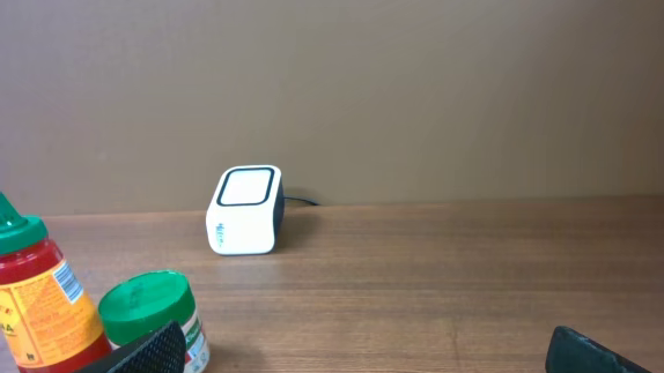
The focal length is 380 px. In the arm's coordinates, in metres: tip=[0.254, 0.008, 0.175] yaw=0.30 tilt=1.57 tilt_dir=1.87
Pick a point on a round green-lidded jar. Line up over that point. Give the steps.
Round green-lidded jar: pixel (150, 300)
Going straight down, the gripper lands: below the image
Gap right in the image ≈ -0.173 m
Gap up in the image ≈ 0.159 m
Image right, in the arm's axes = (cos(yaw), sin(yaw)) = (cos(0.30), sin(0.30)) = (0.955, 0.296)
Image up, in the arm's axes = (-sin(yaw), cos(yaw)) = (-0.296, 0.955)
Move = gap right × image right + gap up × image up = -0.173 × (0.955, 0.296) + 0.159 × (-0.296, 0.955) = (-0.212, 0.101) m
New position = tip + move = (0.254, 0.008) + (-0.212, 0.101) = (0.042, 0.109) m
Distance to move = √((-0.212)² + 0.101²) = 0.235 m
Lined up already (within 0.02 m)? 0.235 ≥ 0.02, so no
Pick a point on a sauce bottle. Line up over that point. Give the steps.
Sauce bottle: pixel (50, 319)
Going straight down, the gripper lands: below the image
Gap right in the image ≈ -0.236 m
Gap up in the image ≈ 0.139 m
Image right, in the arm's axes = (cos(yaw), sin(yaw)) = (cos(0.30), sin(0.30)) = (0.955, 0.296)
Image up, in the arm's axes = (-sin(yaw), cos(yaw)) = (-0.296, 0.955)
Move = gap right × image right + gap up × image up = -0.236 × (0.955, 0.296) + 0.139 × (-0.296, 0.955) = (-0.267, 0.063) m
New position = tip + move = (0.254, 0.008) + (-0.267, 0.063) = (-0.013, 0.071) m
Distance to move = √((-0.267)² + 0.063²) = 0.274 m
Lined up already (within 0.02 m)? 0.274 ≥ 0.02, so no
